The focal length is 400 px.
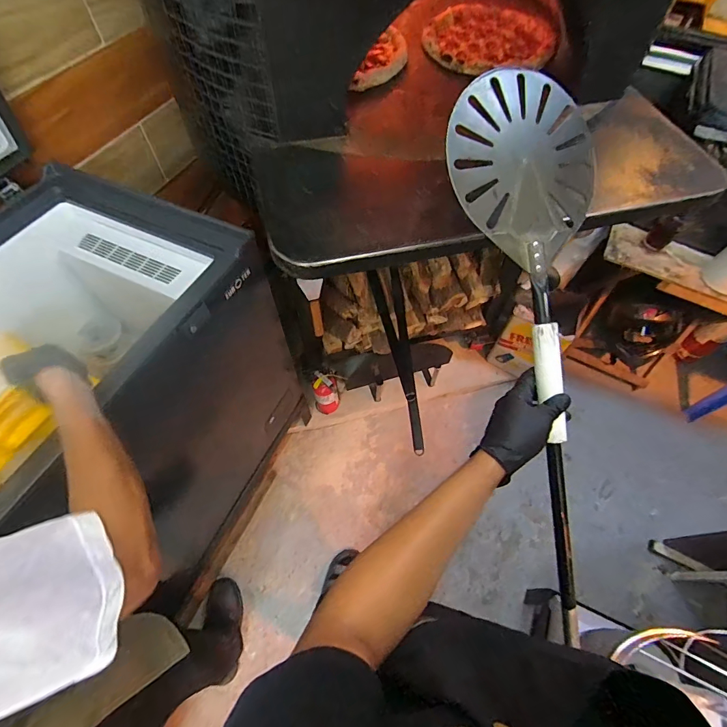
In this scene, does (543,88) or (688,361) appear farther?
(688,361)

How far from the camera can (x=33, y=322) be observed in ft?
3.304

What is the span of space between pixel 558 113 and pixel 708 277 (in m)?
1.104

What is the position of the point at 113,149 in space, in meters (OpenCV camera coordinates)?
(-0.769, -0.657, 1.219)

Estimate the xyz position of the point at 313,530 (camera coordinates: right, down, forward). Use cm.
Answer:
(-18.7, 61.8, 146.9)

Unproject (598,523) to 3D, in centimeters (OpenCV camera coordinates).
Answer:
(90.9, 61.7, 153.4)

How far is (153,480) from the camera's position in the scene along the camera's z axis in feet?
4.367

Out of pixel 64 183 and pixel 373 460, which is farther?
pixel 373 460

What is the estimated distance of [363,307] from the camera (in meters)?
1.298

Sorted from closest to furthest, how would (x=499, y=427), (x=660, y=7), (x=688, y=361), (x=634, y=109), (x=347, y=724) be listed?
(x=347, y=724) < (x=499, y=427) < (x=660, y=7) < (x=634, y=109) < (x=688, y=361)

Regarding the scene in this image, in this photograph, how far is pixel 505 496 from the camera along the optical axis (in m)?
1.459

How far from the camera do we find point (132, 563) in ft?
1.371

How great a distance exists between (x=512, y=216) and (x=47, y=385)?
61.9 cm

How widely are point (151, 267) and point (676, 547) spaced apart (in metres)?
1.864

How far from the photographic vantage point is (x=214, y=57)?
661mm

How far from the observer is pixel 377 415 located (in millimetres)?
1686

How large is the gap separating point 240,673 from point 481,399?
1268 mm

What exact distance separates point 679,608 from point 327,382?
147.3 cm

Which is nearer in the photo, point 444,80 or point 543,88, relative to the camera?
point 543,88

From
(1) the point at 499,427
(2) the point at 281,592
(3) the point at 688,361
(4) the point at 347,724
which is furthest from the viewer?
(3) the point at 688,361

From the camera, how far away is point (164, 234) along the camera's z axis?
2.998ft

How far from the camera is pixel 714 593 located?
52.63 inches

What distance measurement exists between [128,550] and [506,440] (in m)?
0.429
